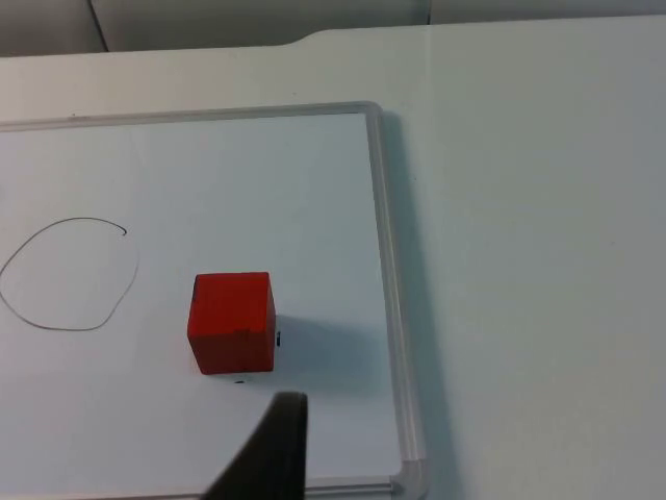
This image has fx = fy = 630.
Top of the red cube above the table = 5.8 cm
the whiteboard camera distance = 42.4 cm
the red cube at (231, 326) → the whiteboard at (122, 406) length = 9.8 cm
